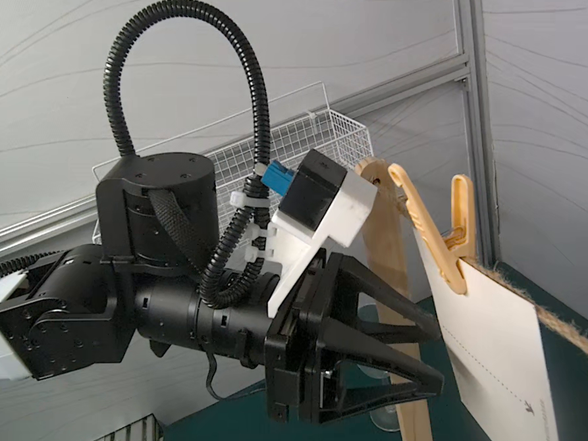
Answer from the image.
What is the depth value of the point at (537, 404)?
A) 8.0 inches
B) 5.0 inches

A

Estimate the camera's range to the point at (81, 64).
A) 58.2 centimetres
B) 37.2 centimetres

A

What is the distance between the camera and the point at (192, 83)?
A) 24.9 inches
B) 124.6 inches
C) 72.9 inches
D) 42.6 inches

A

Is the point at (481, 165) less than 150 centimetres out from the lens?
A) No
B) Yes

B

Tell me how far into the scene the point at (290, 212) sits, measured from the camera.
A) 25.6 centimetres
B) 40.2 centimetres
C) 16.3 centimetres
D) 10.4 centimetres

A

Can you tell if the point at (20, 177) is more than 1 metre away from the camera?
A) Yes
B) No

B

